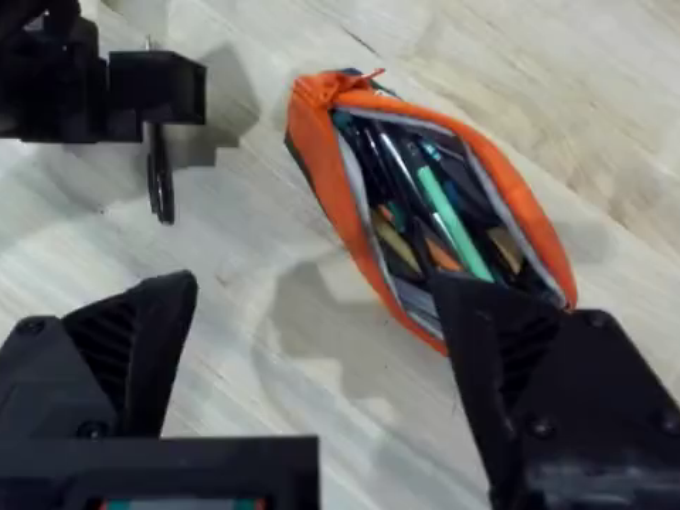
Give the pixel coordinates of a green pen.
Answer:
[446, 213]

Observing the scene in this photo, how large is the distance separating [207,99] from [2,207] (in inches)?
7.66

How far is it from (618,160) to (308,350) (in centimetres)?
26.4

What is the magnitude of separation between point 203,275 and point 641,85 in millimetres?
348

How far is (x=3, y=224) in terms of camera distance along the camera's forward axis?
1.353 feet

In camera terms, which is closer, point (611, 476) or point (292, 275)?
point (611, 476)

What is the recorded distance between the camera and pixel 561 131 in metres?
0.380

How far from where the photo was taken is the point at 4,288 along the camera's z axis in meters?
0.416

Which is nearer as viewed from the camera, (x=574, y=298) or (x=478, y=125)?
(x=574, y=298)

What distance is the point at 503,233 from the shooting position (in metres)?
0.357

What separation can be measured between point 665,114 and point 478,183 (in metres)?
0.146

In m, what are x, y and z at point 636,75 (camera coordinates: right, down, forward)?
(0.208, -0.126, 0.375)

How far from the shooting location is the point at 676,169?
377 mm

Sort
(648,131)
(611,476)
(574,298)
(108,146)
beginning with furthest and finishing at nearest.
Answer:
(108,146), (648,131), (574,298), (611,476)

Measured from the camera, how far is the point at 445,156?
1.145 feet

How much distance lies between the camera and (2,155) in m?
0.409

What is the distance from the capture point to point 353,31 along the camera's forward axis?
0.385m

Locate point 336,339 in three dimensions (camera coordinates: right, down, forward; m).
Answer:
(-0.003, 0.065, 0.400)
